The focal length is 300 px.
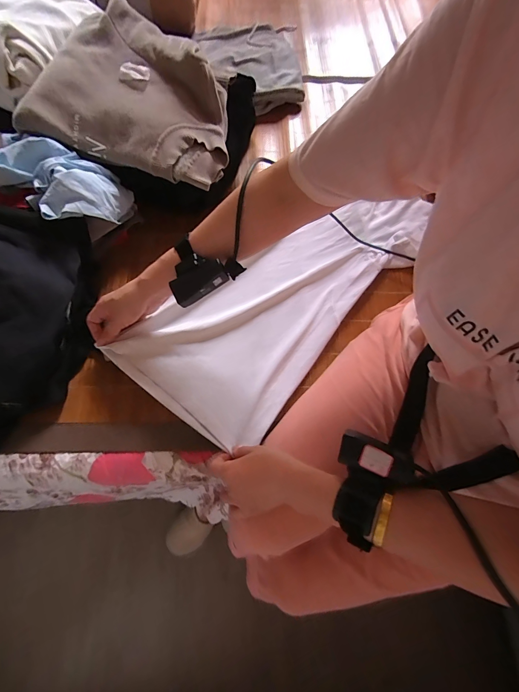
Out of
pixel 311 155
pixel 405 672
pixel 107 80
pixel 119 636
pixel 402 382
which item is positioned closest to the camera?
pixel 311 155

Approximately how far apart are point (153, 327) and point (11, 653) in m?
0.883

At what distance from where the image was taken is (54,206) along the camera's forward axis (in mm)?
440

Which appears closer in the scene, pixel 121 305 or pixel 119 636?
pixel 121 305

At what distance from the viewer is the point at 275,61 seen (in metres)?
0.691

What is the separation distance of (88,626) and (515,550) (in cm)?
92.4

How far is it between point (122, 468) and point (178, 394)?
13.0 centimetres

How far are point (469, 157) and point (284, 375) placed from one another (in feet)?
1.126

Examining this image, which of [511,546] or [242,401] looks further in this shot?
[242,401]

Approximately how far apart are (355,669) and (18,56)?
4.912 ft

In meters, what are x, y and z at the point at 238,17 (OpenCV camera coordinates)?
(-0.063, -0.955, 0.866)

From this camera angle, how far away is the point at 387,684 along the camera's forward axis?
2.530 feet

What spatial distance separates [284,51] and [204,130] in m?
0.436

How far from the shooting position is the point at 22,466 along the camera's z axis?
1.361 ft

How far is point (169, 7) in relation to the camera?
0.771 m

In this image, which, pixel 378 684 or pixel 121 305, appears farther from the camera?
pixel 378 684

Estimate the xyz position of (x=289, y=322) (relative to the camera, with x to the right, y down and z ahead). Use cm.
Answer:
(4.9, -4.0, 51.7)

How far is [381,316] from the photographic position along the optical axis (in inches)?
18.13

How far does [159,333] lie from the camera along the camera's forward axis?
18.05 inches

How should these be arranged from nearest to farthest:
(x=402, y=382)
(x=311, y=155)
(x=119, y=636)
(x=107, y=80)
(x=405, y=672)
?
1. (x=311, y=155)
2. (x=402, y=382)
3. (x=107, y=80)
4. (x=119, y=636)
5. (x=405, y=672)

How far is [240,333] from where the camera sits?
0.503m

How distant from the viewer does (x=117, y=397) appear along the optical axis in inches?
18.16

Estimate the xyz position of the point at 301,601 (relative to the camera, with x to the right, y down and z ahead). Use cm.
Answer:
(5.9, 36.8, 44.0)
